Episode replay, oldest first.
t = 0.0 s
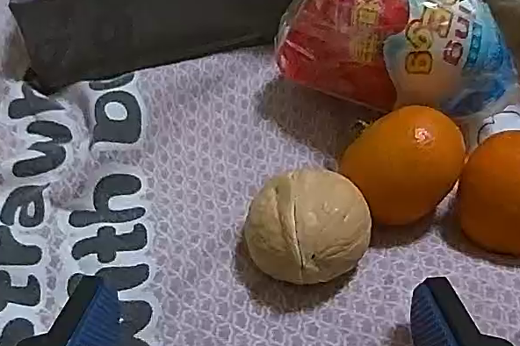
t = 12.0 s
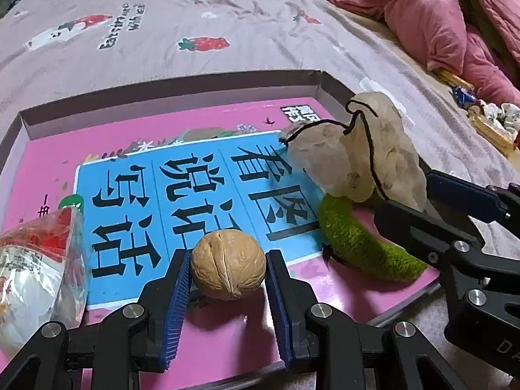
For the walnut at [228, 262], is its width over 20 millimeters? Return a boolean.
True
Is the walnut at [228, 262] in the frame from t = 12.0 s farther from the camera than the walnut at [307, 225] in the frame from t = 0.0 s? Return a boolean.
False
